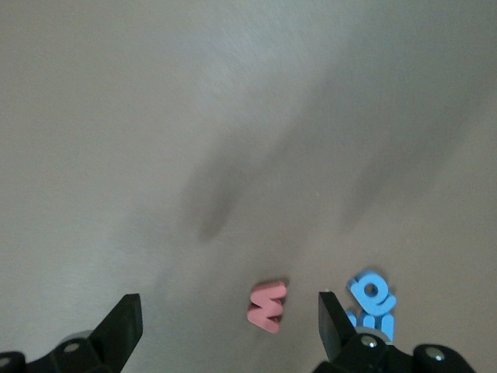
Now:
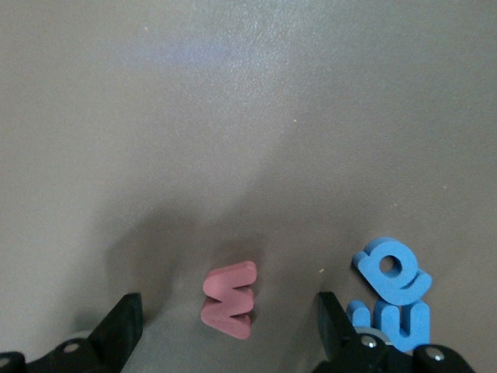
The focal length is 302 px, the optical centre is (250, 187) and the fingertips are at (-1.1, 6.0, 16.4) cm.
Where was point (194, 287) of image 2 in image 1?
[243, 297]
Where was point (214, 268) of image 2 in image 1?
[258, 285]
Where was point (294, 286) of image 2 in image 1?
[309, 299]
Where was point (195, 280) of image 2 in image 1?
[244, 292]
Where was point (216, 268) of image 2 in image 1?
[259, 285]
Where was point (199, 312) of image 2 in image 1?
[246, 314]
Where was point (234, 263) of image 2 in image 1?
[271, 283]
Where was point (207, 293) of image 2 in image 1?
[252, 301]
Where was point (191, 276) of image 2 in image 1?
[242, 289]
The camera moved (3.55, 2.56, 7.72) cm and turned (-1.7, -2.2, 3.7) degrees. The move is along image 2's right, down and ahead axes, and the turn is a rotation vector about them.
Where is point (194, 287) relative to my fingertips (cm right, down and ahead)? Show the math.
Same point in image 1: (243, 297)
Lens distortion: small
With the camera's turn undone = (243, 297) rotated by (1.7, 2.2, -3.7) degrees = (261, 287)
Parallax in x = 261 - 194 = 67 px
Pixels from centre = 261 - 250 = 11 px
Depth = (focal length * move right - pixels from centre * move ahead) / parallax = (302 * 3.55 - 11 * 7.72) / 67 = (1072.1 - 84.92) / 67 = 987.18 / 67 = 14.7 cm
Right of the camera = (x - centre x) * depth / focal length = (194 - 250) * 14.7 / 302 = -2.7 cm
Down from the camera = (y - centre y) * depth / focal length = (287 - 187) * 14.7 / 302 = 4.9 cm
Offset = (right, down, depth) - fingertips = (-2.7, 4.9, 14.7) - (-1.1, 6.0, 16.4) = (-1.6, -1.1, -1.7) cm
Between the fingers? maybe
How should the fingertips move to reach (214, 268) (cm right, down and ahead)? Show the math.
Same point in image 1: (258, 285)
Lens distortion: small
With the camera's turn undone = (258, 285) rotated by (1.7, 2.2, -3.7) degrees = (275, 274)
Parallax in x = 275 - 214 = 61 px
Pixels from centre = 275 - 250 = 25 px
Depth = (focal length * move right - pixels from centre * move ahead) / parallax = (302 * 3.55 - 25 * 7.72) / 61 = (1072.1 - 193) / 61 = 879.1 / 61 = 14.4 cm
Right of the camera = (x - centre x) * depth / focal length = (214 - 250) * 14.4 / 302 = -1.7 cm
Down from the camera = (y - centre y) * depth / focal length = (268 - 187) * 14.4 / 302 = 3.9 cm
Offset = (right, down, depth) - fingertips = (-1.7, 3.9, 14.4) - (-1.1, 6.0, 16.4) = (-0.6, -2.1, -2.0) cm
Between the fingers? no
